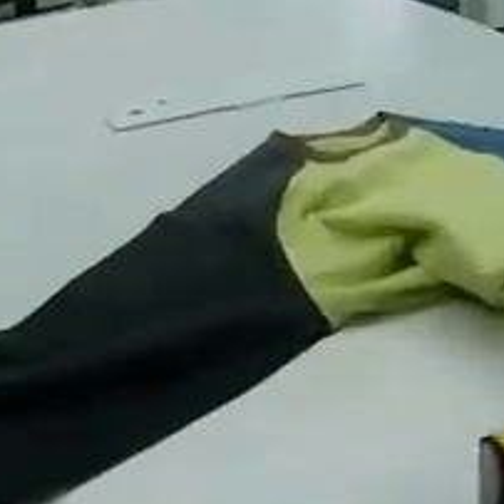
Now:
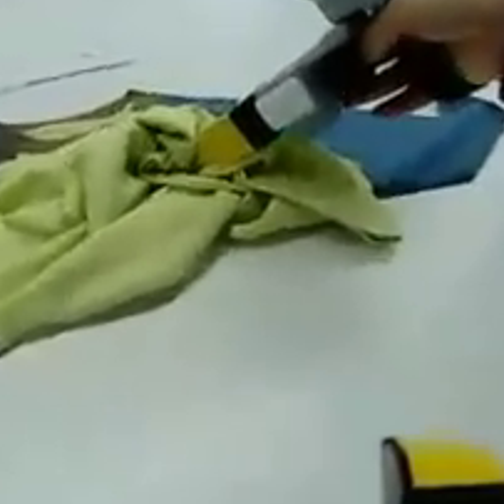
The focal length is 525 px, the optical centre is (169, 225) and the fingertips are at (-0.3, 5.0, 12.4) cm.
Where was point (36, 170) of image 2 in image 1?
[339, 177]
